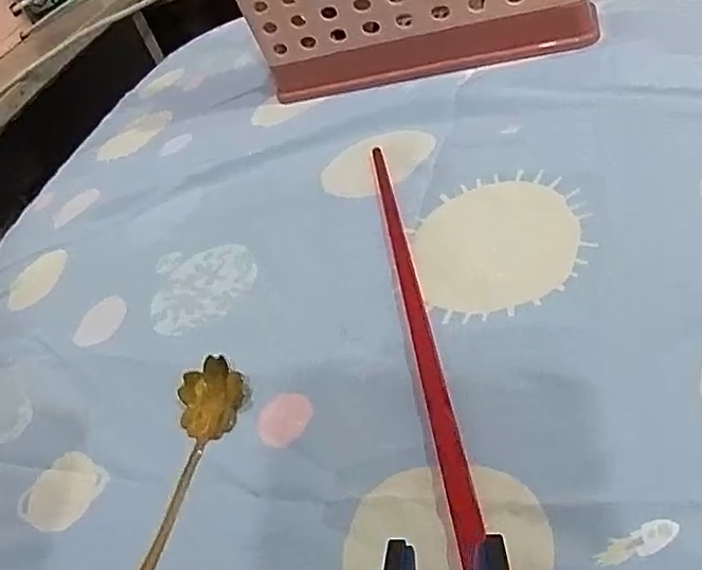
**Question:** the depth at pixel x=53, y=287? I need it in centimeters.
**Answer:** 32.9

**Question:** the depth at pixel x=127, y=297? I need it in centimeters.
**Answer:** 28.9

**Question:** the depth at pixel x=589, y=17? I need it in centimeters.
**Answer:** 30.5

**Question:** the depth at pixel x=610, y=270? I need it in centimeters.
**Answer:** 19.1

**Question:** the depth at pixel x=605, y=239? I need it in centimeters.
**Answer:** 20.1

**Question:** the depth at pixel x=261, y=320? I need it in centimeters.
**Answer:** 23.8

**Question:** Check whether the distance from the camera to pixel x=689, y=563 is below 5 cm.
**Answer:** no

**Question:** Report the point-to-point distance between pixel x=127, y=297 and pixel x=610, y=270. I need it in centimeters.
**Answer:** 20.6

